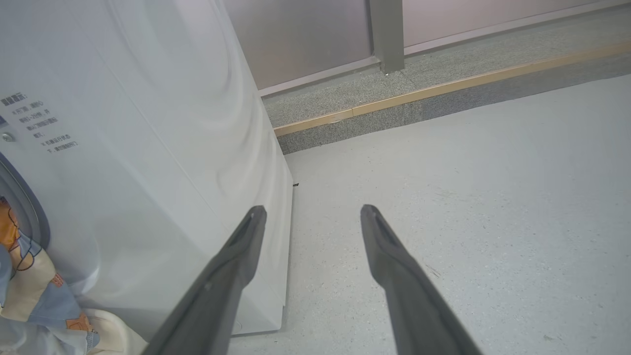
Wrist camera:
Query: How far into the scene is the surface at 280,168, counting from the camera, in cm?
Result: 63.5cm
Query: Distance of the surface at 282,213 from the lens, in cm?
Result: 56.8cm
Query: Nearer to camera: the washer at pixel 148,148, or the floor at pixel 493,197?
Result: the washer
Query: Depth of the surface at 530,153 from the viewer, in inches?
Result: 24.4in
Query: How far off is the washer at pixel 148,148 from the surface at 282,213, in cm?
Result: 37.6cm
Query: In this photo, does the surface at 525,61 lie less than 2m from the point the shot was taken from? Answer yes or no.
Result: yes
